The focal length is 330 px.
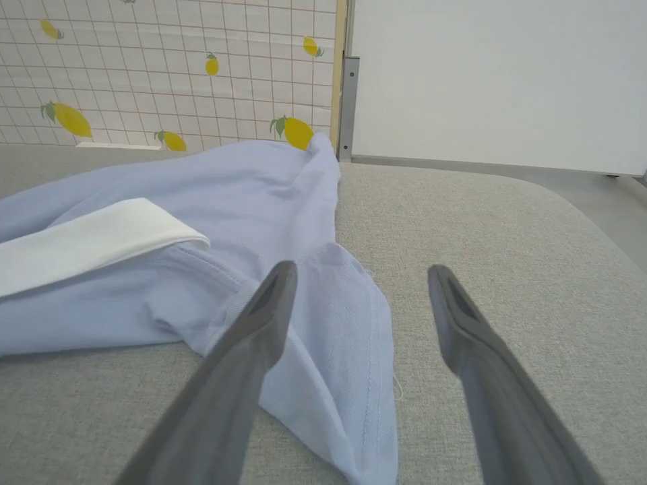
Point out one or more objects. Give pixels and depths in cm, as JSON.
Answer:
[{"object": "lemon-patterned tiled wall", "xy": [120, 68], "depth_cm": 81.7}]

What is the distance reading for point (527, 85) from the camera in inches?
38.28

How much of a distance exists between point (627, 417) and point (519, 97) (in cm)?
108.2

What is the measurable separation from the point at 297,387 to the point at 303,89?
811 millimetres

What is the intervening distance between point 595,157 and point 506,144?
1.162 ft

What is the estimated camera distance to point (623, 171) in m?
1.14

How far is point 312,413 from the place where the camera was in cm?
15.9

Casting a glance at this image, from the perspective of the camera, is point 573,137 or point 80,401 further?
point 573,137

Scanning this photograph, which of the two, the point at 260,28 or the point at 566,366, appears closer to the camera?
the point at 566,366

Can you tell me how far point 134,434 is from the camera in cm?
16.9

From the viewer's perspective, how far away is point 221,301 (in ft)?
0.67

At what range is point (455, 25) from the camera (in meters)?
0.88

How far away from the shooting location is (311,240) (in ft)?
0.85

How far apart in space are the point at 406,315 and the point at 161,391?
0.15m

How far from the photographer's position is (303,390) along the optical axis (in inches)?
6.43

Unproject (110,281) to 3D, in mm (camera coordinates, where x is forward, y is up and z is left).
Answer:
(208, -23, 127)

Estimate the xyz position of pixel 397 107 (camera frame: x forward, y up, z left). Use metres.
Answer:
(1.033, 0.428, -0.238)

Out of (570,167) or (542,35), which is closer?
(542,35)
